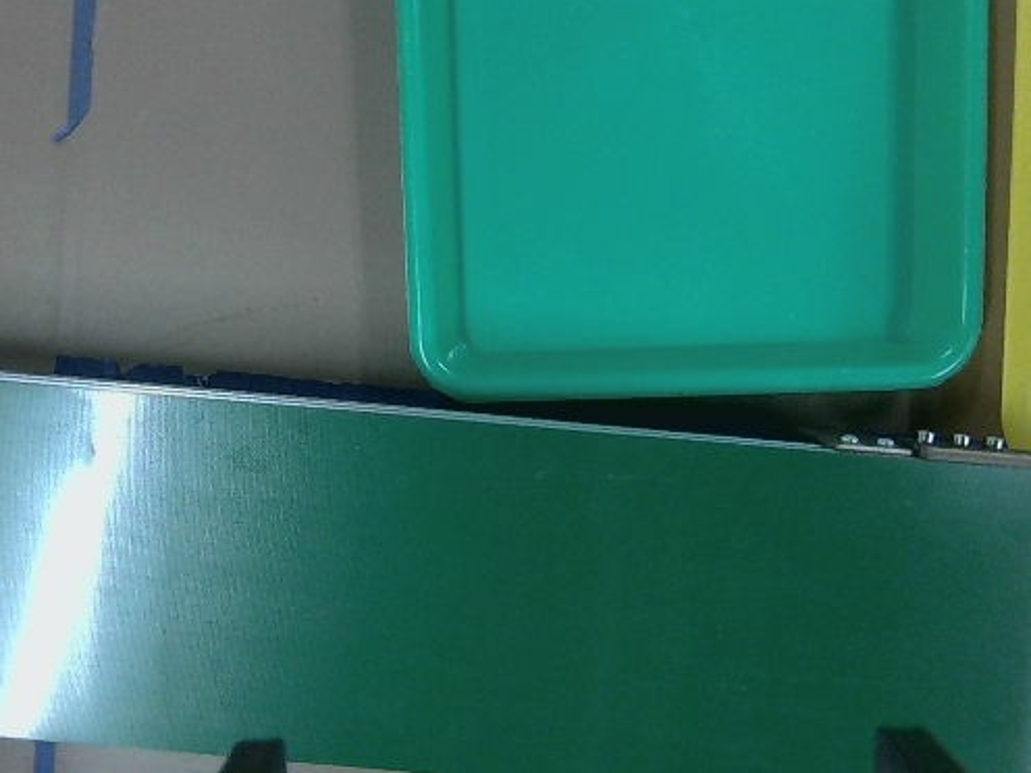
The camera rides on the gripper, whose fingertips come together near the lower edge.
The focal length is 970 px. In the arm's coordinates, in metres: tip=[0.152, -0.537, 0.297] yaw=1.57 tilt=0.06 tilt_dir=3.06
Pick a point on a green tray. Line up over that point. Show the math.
Green tray: pixel (695, 125)
Going straight down, the gripper lands at: (532, 523)
Offset right in the picture: about 0.078 m
Offset up in the picture: about 0.171 m
Picture right, in the arm's axes = (cos(yaw), sin(yaw)) = (cos(1.57), sin(1.57)) = (0.001, 1.000)
Picture up, in the arm's axes = (-sin(yaw), cos(yaw)) = (-1.000, 0.001)
Move = offset right * picture right + offset up * picture up = 0.078 * (0.001, 1.000) + 0.171 * (-1.000, 0.001) = (-0.171, 0.078) m
Goal = tip + move = (0.152, -0.537) + (-0.171, 0.078) = (-0.019, -0.459) m
Distance to move = sqrt((-0.171)^2 + 0.078^2) = 0.188 m
Lined up before the move (within 0.02 m)? 0.188 >= 0.02, so no
